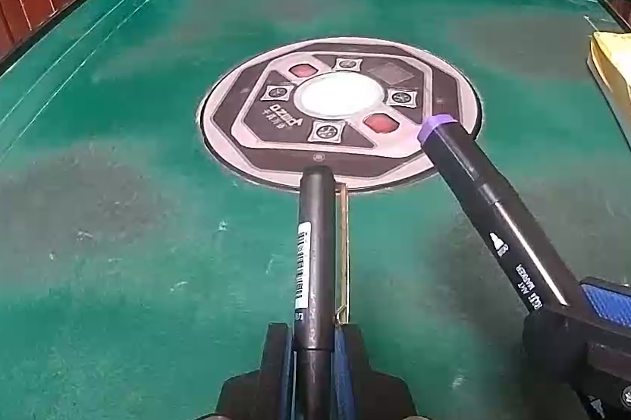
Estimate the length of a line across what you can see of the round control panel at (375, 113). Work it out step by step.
Actual span ≈ 19.5 cm
Edges: (199, 111), (480, 115)
Span in the image = √((480 − 199)² + (115 − 111)²) = 281 px
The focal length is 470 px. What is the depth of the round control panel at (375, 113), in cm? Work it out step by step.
Distance = focal length × actual span / span in the image = 470 × 19.5 / 281 = 32.6 cm
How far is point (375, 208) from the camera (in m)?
0.241
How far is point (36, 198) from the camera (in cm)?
27.4
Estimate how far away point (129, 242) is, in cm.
23.9
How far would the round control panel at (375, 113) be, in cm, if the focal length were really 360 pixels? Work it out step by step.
Distance = focal length × actual span / span in the image = 360 × 19.5 / 281 = 25.0 cm
